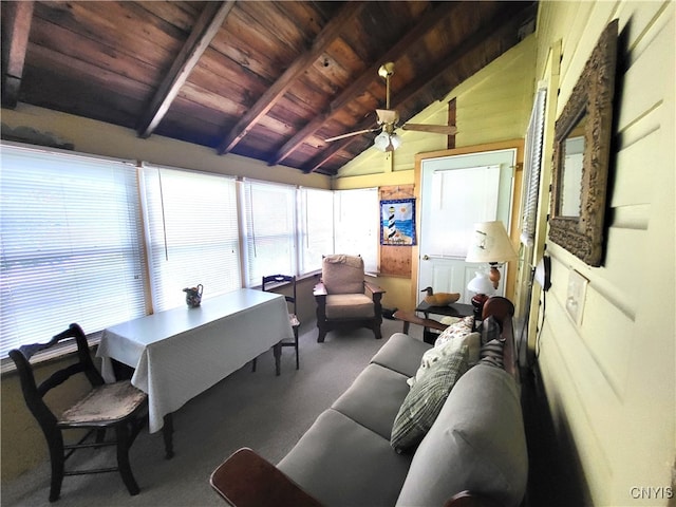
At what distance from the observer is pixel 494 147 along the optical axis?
3041mm

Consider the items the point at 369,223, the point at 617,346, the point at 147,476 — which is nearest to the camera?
the point at 617,346

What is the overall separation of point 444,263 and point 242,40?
10.3 feet

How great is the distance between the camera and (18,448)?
1.51 meters

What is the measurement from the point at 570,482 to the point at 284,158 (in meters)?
3.48

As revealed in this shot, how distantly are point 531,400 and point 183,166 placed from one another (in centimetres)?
310

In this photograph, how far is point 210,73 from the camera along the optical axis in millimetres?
1975

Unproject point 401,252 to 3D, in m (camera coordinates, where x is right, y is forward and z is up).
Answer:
(0.95, 3.86, 0.01)

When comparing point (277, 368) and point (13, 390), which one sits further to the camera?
point (277, 368)

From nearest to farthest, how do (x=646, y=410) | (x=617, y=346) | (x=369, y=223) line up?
(x=646, y=410) → (x=617, y=346) → (x=369, y=223)

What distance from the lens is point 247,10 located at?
66.1 inches

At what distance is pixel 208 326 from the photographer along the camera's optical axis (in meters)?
1.86

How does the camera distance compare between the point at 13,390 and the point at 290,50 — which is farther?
the point at 290,50

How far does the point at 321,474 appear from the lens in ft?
3.31

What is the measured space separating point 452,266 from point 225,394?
2.93m

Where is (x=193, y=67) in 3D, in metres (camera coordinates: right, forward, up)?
(-0.95, 1.72, 1.23)

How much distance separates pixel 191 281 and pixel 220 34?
1.97m

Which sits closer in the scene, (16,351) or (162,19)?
(16,351)

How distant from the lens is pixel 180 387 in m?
1.65

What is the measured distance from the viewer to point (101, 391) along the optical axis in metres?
1.61

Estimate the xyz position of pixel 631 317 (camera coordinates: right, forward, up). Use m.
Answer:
(0.54, 0.47, -0.12)

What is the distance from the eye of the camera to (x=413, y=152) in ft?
11.8

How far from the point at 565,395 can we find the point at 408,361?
101 cm
